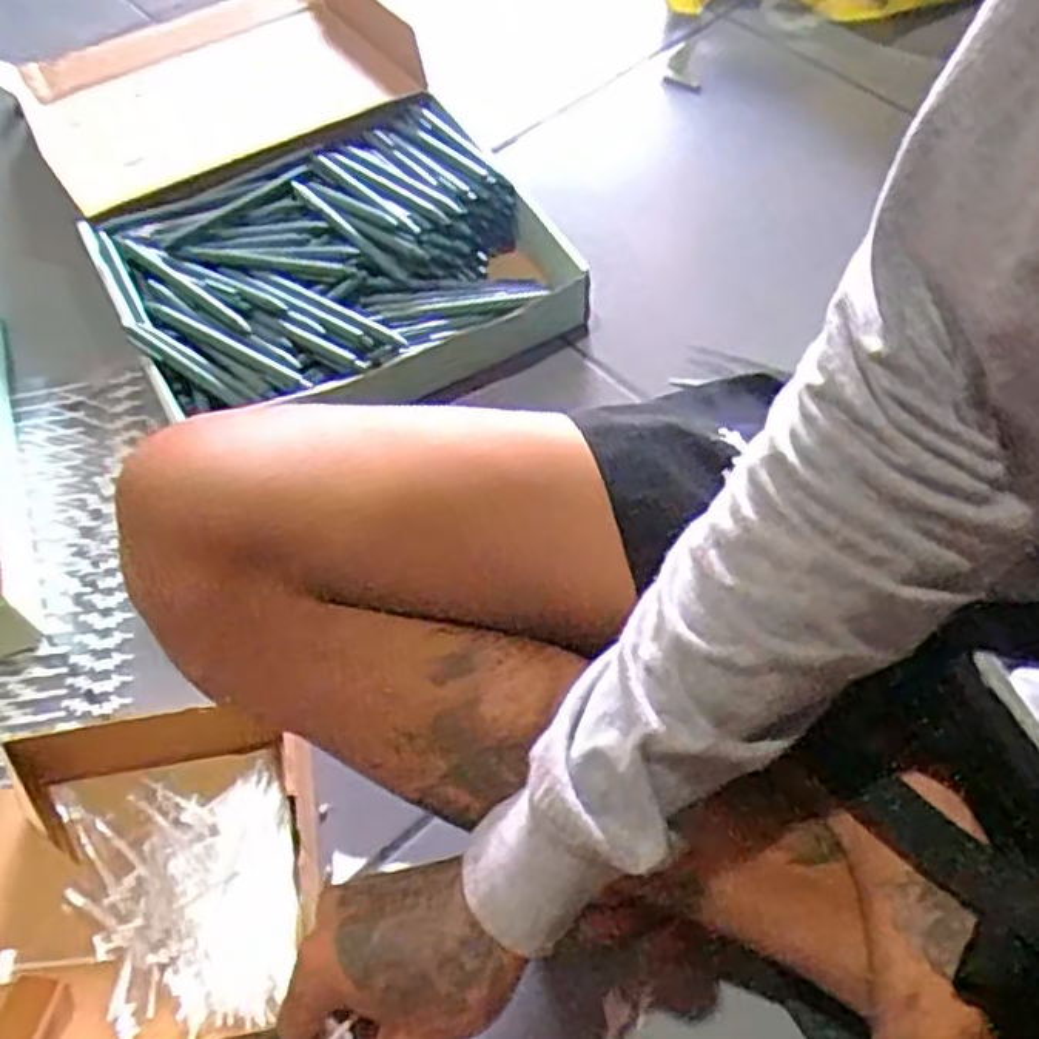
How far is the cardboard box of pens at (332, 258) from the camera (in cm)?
72.7
